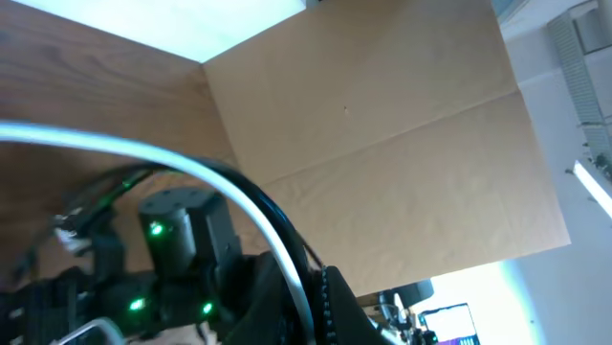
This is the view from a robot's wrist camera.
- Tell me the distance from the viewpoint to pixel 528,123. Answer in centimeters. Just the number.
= 74.5
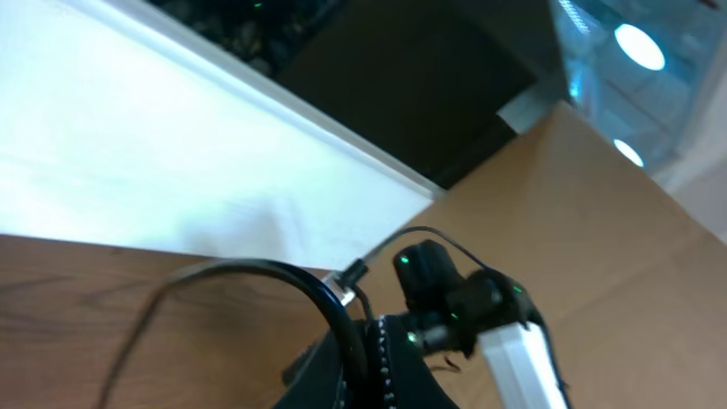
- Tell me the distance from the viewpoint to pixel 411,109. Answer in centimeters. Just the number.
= 80.2
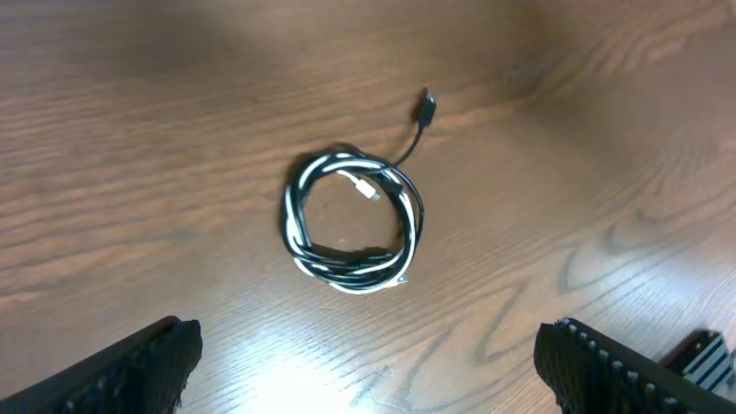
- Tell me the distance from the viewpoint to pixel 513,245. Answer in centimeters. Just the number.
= 42.1
